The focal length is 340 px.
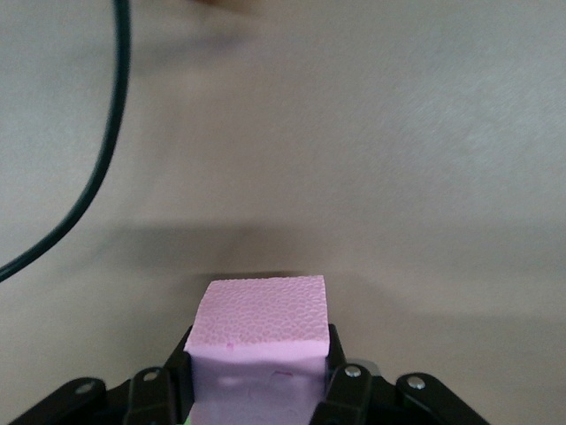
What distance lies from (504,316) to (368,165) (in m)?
0.123

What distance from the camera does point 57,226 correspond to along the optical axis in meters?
0.221

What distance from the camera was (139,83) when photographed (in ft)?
0.693

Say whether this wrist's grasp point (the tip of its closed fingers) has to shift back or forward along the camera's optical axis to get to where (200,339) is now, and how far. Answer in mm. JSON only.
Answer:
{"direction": "back", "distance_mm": 34}

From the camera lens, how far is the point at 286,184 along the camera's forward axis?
209mm

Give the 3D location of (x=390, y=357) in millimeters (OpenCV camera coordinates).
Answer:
(67, 91, 217)

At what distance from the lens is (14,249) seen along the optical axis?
0.237 metres

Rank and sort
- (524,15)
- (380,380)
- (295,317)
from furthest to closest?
(524,15) > (295,317) > (380,380)

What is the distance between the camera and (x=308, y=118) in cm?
20.5

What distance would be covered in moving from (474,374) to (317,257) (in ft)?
0.401

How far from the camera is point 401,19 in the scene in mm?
195

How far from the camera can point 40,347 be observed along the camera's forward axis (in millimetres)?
248

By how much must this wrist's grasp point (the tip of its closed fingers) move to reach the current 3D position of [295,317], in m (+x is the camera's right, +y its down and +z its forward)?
(0.015, -0.017, -0.023)

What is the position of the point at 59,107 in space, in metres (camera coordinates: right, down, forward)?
(-0.146, -0.069, 0.220)

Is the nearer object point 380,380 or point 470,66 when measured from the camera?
point 380,380

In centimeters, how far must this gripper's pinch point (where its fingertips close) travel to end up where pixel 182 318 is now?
8.5

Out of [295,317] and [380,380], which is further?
[295,317]

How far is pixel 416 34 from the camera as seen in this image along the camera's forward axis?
19.5cm

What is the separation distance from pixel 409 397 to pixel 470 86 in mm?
173

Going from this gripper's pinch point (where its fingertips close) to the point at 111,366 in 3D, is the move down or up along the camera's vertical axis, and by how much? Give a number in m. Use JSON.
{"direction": "down", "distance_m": 0.048}

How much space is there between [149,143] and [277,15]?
0.358 ft

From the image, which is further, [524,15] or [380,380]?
[524,15]

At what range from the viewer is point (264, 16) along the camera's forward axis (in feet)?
0.647

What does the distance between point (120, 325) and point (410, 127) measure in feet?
0.750

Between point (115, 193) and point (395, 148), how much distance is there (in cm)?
17.9

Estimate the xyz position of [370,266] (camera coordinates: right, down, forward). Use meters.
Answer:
(0.053, 0.032, 0.212)

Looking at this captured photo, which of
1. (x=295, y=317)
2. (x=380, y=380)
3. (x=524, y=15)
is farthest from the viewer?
(x=524, y=15)
